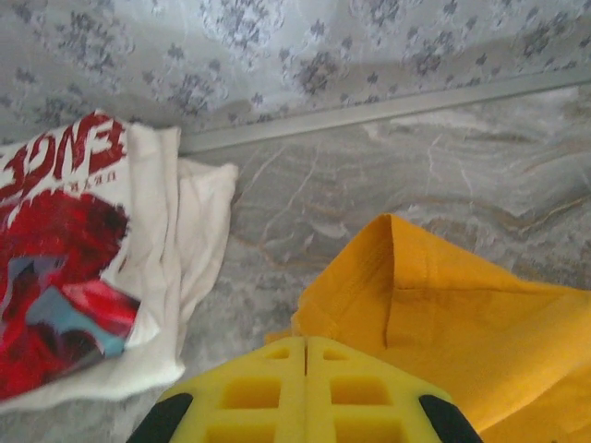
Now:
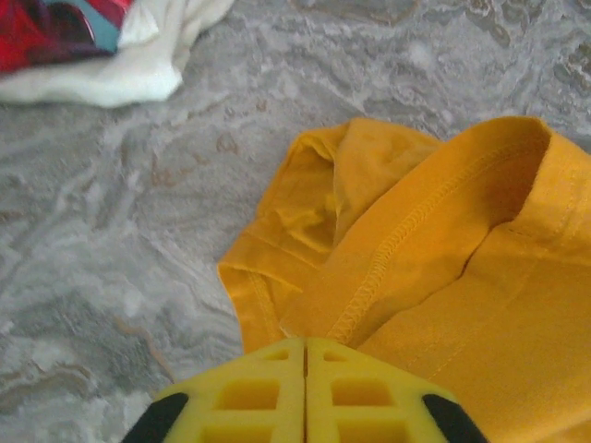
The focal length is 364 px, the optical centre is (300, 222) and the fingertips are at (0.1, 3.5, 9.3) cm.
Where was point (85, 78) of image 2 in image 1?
[95, 386]
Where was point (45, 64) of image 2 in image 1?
[57, 379]
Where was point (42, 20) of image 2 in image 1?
[57, 347]
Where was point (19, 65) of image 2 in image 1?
[34, 386]
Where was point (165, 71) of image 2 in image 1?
[170, 369]
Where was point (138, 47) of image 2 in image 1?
[143, 347]
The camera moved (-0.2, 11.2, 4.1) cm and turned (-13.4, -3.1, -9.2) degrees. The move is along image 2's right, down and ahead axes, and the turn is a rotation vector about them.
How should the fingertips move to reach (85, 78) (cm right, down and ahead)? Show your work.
In image 1: (95, 386)
Lens distortion: small
With the camera's turn undone = (95, 386) rotated by (13.4, 3.1, 9.2) degrees = (117, 260)
Shift in y = 260 - 78 = 182 px
Pixels from centre = 260 - 222 = 38 px
Depth = (focal length * move down - pixels from centre * move ahead) / shift = (364 * 11.2 - 38 * 4.1) / 182 = (4076.8 - 155.8) / 182 = 3921 / 182 = 21.5 cm
Right of the camera ≈ -12.9 cm
Down from the camera ≈ -8.6 cm
Offset = (right, down, depth) - fingertips = (-12.9, -8.6, 21.5) - (0.1, 3.5, 9.3) = (-13.0, -12.1, 12.2) cm
Would the fingertips close on that exact spot? no
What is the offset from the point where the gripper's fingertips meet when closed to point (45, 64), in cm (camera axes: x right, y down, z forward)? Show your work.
In image 1: (57, 379)
Lens distortion: small
With the camera's turn undone = (57, 379) rotated by (13.4, 3.1, 9.2) degrees = (84, 248)
Shift in y = 248 - 64 = 184 px
Pixels from centre = 248 - 222 = 26 px
Depth = (focal length * move down - pixels from centre * move ahead) / shift = (364 * 11.2 - 26 * 4.1) / 184 = (4076.8 - 106.6) / 184 = 3970.2 / 184 = 21.6 cm
Right of the camera ≈ -15.3 cm
Down from the camera ≈ -9.5 cm
Offset = (right, down, depth) - fingertips = (-15.3, -9.5, 21.6) - (0.1, 3.5, 9.3) = (-15.4, -13.0, 12.3) cm
Would the fingertips close on that exact spot? no
